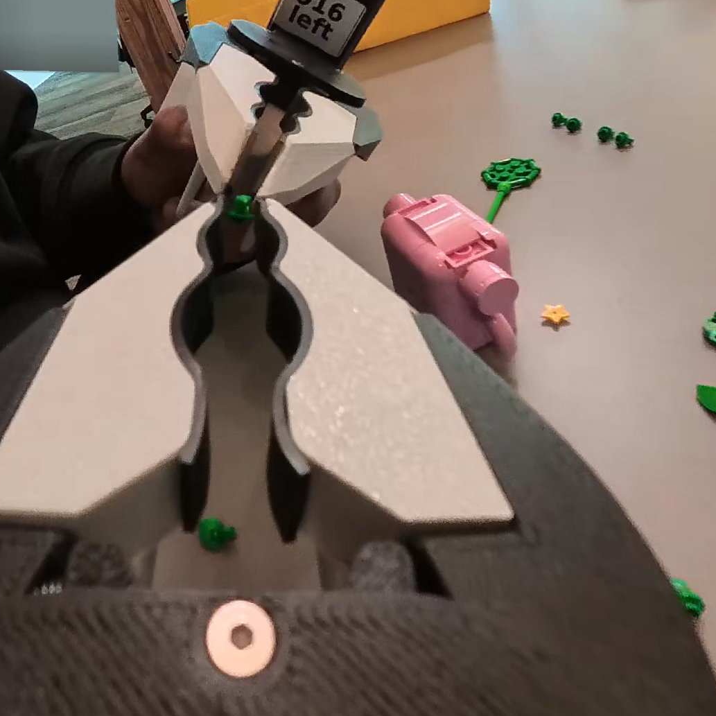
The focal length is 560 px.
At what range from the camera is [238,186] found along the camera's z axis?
14.3 centimetres

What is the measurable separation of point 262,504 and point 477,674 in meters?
0.167

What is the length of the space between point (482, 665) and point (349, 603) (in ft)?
0.039

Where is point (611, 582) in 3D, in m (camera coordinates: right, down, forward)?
(0.025, 0.022, 0.070)

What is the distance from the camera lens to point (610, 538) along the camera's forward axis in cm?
7.4

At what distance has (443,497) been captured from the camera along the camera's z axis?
74mm

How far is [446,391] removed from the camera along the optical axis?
0.086 m

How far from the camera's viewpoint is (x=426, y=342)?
94 millimetres

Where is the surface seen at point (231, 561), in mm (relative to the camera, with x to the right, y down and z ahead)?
(-46, 67, 203)

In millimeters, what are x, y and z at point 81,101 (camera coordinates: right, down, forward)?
(-1821, -1689, 3171)

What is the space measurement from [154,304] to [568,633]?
2.71 inches

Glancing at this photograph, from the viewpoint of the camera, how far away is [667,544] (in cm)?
18.7

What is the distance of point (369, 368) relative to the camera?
0.087 meters

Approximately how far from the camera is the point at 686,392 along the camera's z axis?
0.216 metres

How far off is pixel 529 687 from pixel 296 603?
2.0 centimetres

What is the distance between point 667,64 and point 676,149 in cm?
10.4

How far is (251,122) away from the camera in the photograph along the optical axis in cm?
15.4
